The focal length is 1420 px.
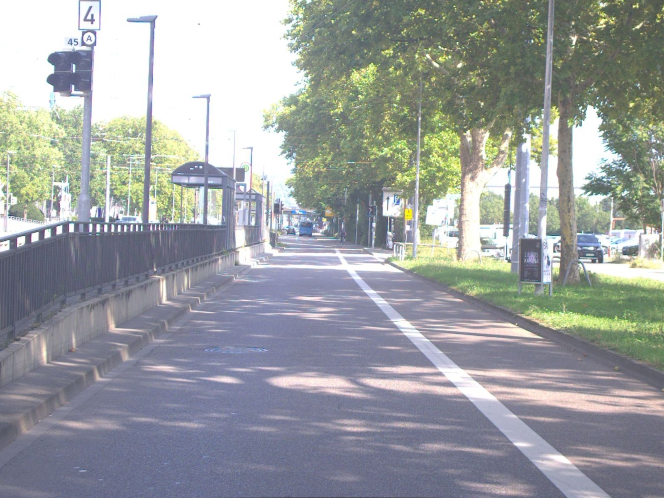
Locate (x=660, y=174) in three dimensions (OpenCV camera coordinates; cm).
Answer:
(1782, -401, 7714)

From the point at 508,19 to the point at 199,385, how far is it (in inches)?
1001

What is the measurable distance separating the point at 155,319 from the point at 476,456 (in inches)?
467

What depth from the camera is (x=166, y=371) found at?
48.7ft

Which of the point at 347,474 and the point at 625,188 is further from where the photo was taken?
the point at 625,188

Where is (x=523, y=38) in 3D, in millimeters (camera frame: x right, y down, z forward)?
(4321, -4704, 32069)

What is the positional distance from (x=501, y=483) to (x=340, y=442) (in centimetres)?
181

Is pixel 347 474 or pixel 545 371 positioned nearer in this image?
pixel 347 474

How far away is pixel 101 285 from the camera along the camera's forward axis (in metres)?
17.7

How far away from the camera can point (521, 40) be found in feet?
105

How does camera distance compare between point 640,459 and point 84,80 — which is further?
point 84,80

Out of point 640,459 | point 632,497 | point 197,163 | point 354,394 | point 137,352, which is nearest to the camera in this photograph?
point 632,497

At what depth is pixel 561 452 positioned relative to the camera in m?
9.64

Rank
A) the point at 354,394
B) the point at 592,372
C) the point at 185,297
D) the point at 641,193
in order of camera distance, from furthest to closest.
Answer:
the point at 641,193, the point at 185,297, the point at 592,372, the point at 354,394

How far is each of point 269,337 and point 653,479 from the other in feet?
37.0

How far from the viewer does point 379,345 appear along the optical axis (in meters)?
18.3

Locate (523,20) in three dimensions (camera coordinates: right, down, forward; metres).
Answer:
(4.34, -5.13, 32.17)

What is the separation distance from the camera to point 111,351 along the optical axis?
15571 millimetres

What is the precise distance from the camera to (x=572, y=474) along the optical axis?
882cm

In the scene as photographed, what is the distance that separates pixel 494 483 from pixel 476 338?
36.8 ft

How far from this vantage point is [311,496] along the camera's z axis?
7998mm

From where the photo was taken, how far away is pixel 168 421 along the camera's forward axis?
36.4ft

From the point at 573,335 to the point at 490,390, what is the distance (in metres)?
6.32
